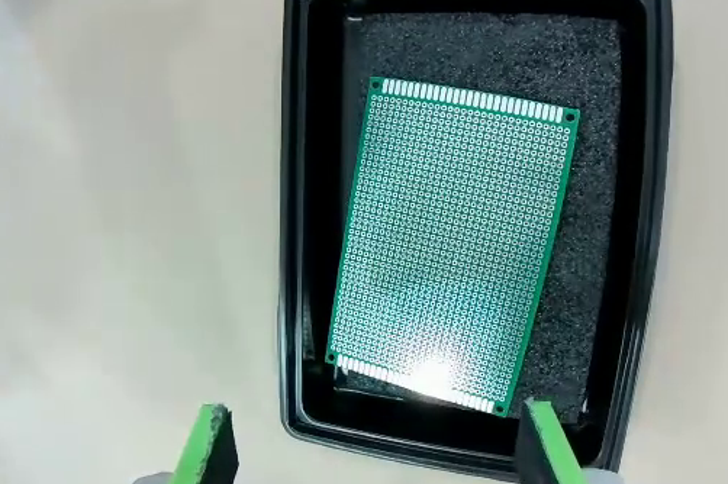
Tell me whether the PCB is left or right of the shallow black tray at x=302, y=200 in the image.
right
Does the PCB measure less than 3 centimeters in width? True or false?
false
